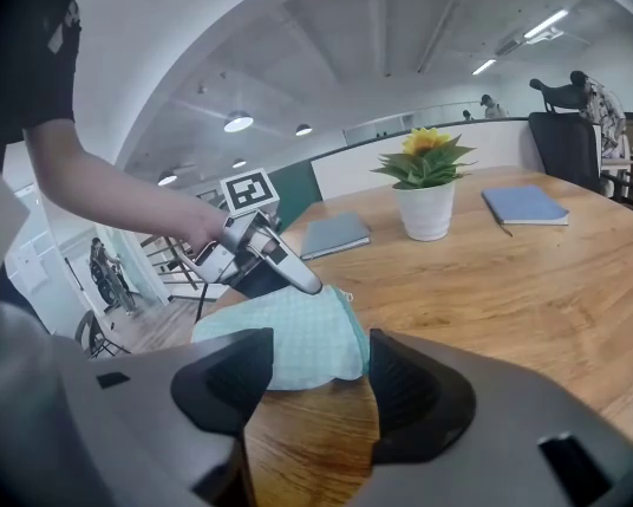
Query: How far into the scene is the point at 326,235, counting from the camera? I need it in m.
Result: 0.424 meters.
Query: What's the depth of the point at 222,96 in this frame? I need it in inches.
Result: 96.7 inches.
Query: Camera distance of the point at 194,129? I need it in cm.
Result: 288.7 centimeters.
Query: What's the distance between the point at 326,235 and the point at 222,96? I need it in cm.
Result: 399.0 centimeters.
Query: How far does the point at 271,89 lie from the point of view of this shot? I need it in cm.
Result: 287.7 centimeters.
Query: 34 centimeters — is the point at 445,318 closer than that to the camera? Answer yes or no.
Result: Yes.
